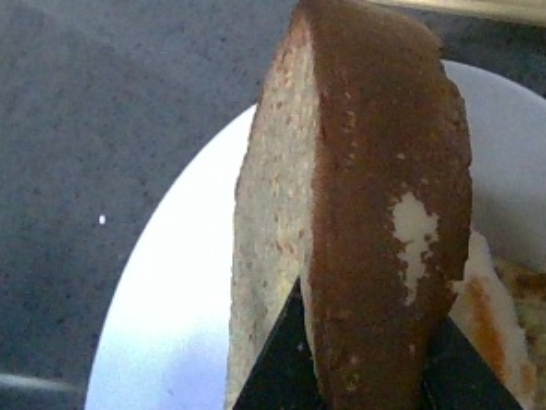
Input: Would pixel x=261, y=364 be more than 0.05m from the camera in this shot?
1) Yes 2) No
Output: 1) Yes
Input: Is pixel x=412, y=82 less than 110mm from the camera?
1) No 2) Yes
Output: 2) Yes
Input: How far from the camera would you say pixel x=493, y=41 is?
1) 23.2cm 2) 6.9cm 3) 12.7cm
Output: 1) 23.2cm
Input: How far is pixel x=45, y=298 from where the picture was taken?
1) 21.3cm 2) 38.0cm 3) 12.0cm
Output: 2) 38.0cm
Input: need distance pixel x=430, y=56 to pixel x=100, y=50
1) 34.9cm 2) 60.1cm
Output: 1) 34.9cm
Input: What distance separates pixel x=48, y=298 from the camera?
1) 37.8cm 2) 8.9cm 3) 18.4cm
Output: 1) 37.8cm
